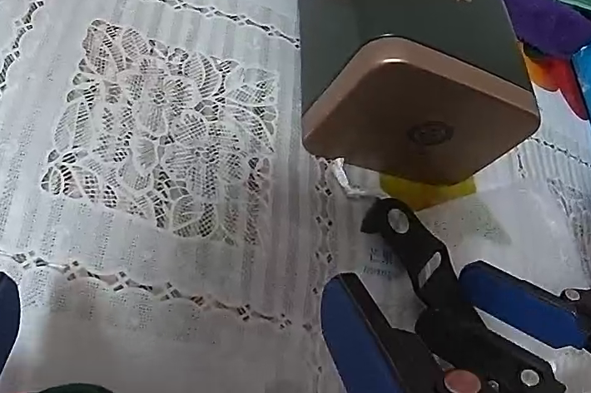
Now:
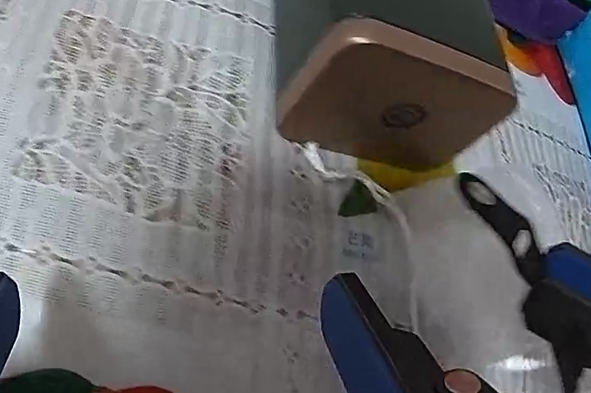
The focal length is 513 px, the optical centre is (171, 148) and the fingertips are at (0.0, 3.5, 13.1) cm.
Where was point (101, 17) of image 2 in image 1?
[127, 26]
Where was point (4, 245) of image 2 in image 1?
[33, 260]
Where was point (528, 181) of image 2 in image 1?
[543, 196]
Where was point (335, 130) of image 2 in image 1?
[363, 147]
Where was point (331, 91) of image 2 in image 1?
[361, 110]
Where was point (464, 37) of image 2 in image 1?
[490, 57]
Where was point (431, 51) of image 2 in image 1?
[458, 70]
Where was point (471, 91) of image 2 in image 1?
[496, 111]
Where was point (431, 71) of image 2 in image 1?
[458, 91]
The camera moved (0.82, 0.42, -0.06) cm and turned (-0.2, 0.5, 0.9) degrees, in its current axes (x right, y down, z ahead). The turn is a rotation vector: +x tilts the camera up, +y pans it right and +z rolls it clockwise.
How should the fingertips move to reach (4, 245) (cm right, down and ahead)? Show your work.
Same point in image 1: (33, 260)
Lens distortion: too large to triangulate
Depth by eye ≈ 14.9 cm
Right of the camera ≈ -5.1 cm
Down from the camera ≈ 3.0 cm
Offset = (right, down, depth) − fingertips = (-5.1, 3.0, 14.9) − (0.0, 3.5, 13.1) = (-5.1, -0.5, 1.8) cm
Would closing now pinch that exact spot? no
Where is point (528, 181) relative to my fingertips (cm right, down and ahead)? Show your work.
Same point in image 1: (543, 196)
Lens distortion: too large to triangulate
Depth by eye ≈ 22.0 cm
Right of the camera ≈ 18.7 cm
Down from the camera ≈ 1.8 cm
Offset = (right, down, depth) − fingertips = (18.7, 1.8, 22.0) − (0.0, 3.5, 13.1) = (18.7, -1.7, 8.9) cm
Would closing now pinch that exact spot? no
